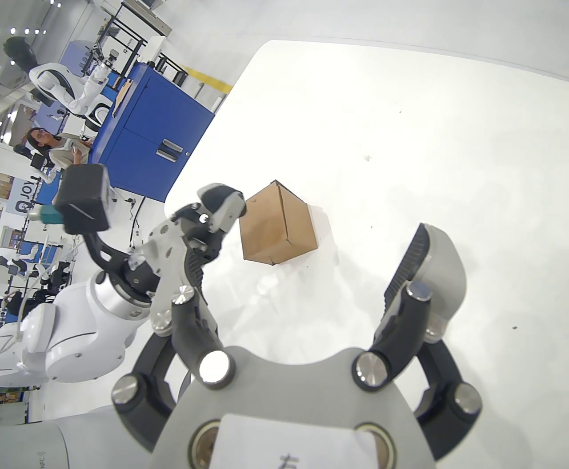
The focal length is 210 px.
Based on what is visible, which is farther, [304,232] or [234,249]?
[234,249]

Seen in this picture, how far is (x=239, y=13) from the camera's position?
8.487 feet

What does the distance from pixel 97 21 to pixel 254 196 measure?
6362 mm

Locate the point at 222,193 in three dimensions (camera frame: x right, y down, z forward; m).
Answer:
(-0.078, -0.033, 0.236)

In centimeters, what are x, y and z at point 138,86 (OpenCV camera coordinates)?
(-70.1, -61.5, 89.3)

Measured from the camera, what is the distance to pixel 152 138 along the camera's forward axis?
1.026 m

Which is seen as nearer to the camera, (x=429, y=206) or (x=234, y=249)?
(x=429, y=206)

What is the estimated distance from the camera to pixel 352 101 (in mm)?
355

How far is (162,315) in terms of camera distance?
7.8 cm

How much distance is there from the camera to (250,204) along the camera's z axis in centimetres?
32.1

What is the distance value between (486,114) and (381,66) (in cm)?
18.3

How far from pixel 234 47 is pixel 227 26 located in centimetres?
68.4

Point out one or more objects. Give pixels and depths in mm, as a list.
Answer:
- small brown carton (275, 227): 286 mm

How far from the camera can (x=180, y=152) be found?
1.139 m

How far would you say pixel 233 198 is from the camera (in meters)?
0.236

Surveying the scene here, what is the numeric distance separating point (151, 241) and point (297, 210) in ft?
0.628

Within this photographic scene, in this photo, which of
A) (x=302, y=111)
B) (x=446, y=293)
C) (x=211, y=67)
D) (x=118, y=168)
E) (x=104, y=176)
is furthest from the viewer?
(x=211, y=67)

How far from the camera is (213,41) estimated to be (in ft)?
9.242
